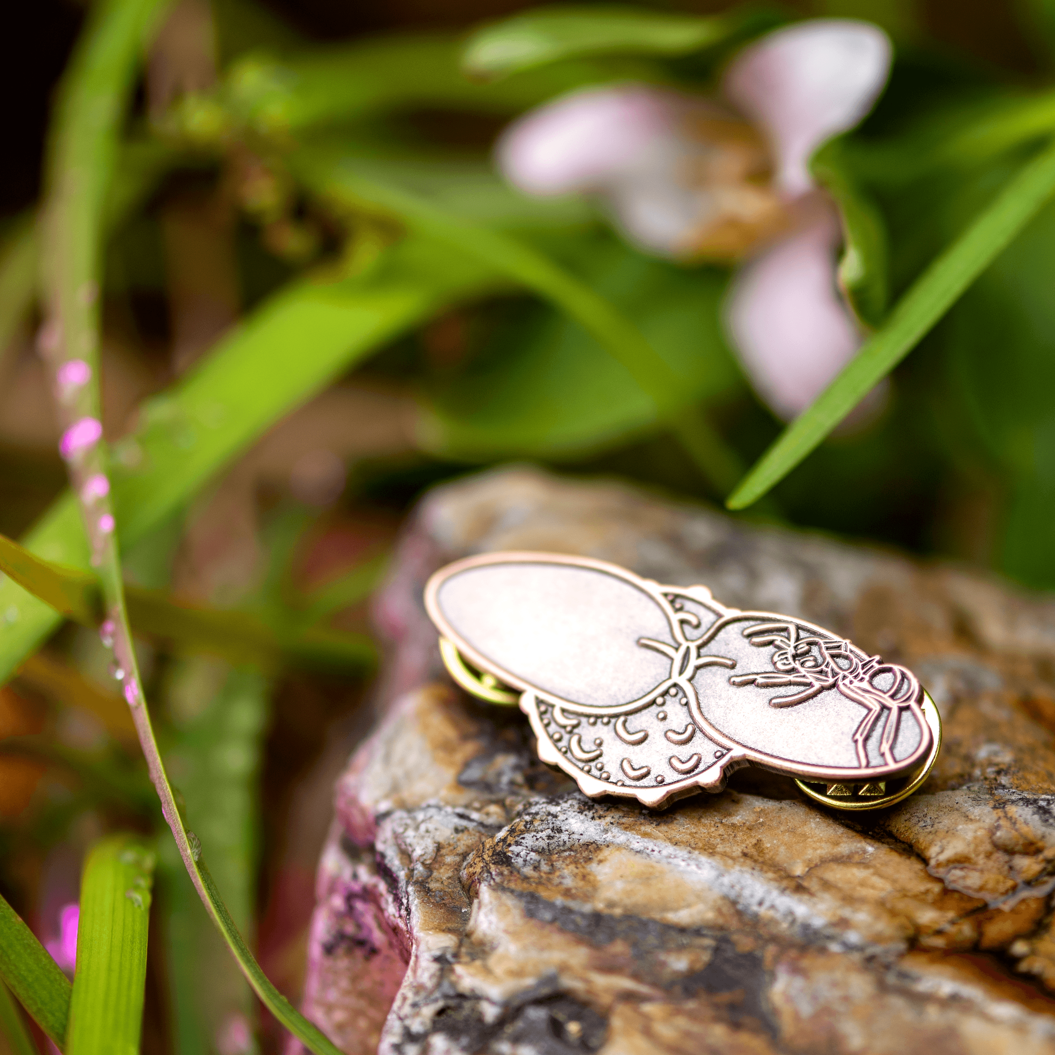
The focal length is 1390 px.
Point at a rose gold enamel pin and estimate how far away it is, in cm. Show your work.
Location: (679, 684)
Endpoints: (429, 612), (936, 755)
Size in the image = √((936 − 429)² + (755 − 612)²) = 527 px
Physical size ≈ 3.8 cm
Distance = focal length × physical size ÷ size in the image = 1390 × 3.8 ÷ 527 = 10.0 cm
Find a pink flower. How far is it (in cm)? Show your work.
Location: (729, 187)
Endpoints: (634, 86), (862, 339)
Size in the image = √((862 − 634)² + (339 − 86)²) = 341 px
Physical size ≈ 3.3 cm
Distance = focal length × physical size ÷ size in the image = 1390 × 3.3 ÷ 341 = 13.5 cm
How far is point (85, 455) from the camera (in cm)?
11.4
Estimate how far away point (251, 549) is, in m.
0.165
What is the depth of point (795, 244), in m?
0.138
